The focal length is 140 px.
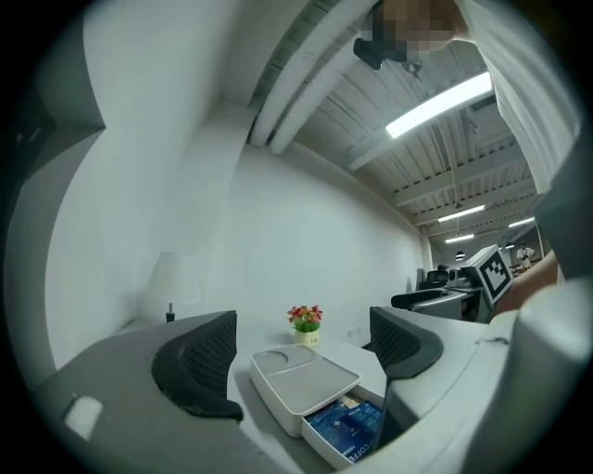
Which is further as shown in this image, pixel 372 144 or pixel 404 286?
pixel 404 286

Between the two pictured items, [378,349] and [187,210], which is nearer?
[378,349]

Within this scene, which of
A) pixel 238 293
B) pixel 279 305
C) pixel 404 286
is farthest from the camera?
pixel 404 286

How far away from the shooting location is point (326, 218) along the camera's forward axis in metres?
1.586

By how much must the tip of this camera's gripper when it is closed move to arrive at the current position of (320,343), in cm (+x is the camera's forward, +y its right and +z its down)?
(47.0, 9.7, 46.1)

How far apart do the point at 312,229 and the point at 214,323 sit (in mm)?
1403

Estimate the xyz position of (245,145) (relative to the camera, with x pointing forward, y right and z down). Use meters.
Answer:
(1.232, -0.548, -0.952)

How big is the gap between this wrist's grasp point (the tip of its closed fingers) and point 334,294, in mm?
1472

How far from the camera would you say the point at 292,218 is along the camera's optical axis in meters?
1.342

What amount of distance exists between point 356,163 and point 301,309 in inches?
81.04

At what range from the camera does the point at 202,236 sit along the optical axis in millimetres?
731

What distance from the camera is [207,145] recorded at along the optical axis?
0.827m

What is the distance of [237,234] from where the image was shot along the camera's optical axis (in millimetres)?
1044

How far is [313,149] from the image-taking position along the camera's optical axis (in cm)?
163.0

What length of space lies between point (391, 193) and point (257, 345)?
3.583 meters

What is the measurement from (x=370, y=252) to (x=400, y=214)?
6.252 ft

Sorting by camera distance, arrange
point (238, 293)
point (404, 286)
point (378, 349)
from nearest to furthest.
point (378, 349) < point (238, 293) < point (404, 286)

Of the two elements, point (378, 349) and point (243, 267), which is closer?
point (378, 349)

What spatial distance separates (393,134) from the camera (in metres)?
1.046

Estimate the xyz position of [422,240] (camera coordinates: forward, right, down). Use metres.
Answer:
(3.820, 4.170, 0.067)

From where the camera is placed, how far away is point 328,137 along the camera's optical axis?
171.9 centimetres

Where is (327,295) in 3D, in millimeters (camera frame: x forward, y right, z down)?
(1372, 301, 598)

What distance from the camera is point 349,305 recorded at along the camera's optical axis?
1.512 m

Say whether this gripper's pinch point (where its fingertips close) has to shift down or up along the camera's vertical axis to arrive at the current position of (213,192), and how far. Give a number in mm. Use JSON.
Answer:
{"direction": "up", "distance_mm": 357}

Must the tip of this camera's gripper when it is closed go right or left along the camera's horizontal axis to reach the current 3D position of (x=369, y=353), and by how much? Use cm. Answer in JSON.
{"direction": "right", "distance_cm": 29.7}

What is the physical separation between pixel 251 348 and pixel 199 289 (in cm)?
42.9

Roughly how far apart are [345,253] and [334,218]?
433mm
